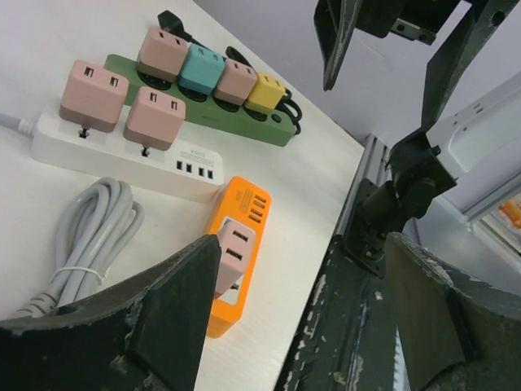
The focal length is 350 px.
Q1. In a list sorted by decreasing x-coordinate, would an object exactly at the image centre come before or after the plug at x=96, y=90?
A1. before

Q2. If you pull the plug toward the centre of the photo, on which side of it are you, left or right?
A2. right

